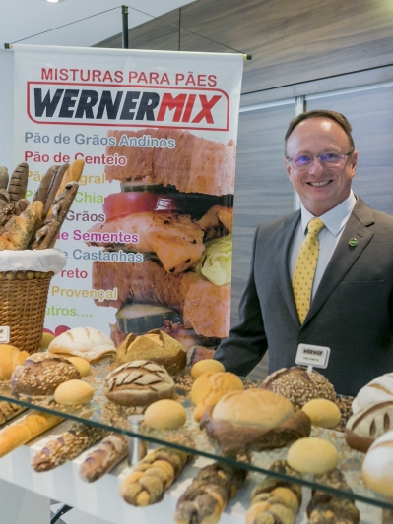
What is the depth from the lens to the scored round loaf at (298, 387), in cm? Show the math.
Opposite edges: (279, 369), (334, 401)
Physical span across the line of sight ≈ 10.7 cm
Apparent span = √((334 − 279)² + (401 − 369)²) = 64 px
Focal length ≈ 590 px
Depth = focal length × physical span ÷ apparent span = 590 × 10.7 ÷ 64 = 98.6 cm
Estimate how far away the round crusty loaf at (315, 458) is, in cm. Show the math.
Opposite edges: (286, 457), (338, 457)
Physical span across the line of sight ≈ 6.5 cm
Apparent span = 338 − 286 = 52 px
Depth = focal length × physical span ÷ apparent span = 590 × 6.5 ÷ 52 = 73.8 cm
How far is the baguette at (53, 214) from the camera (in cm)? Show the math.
Opposite edges: (69, 182), (40, 249)
Physical span across the line of sight ≈ 16.3 cm
Apparent span = √((69 − 40)² + (249 − 182)²) = 73 px
Depth = focal length × physical span ÷ apparent span = 590 × 16.3 ÷ 73 = 131.7 cm
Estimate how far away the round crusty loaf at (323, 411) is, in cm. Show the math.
Opposite edges: (302, 410), (340, 410)
Physical span across the line of sight ≈ 5.8 cm
Apparent span = 340 − 302 = 38 px
Depth = focal length × physical span ÷ apparent span = 590 × 5.8 ÷ 38 = 90.1 cm
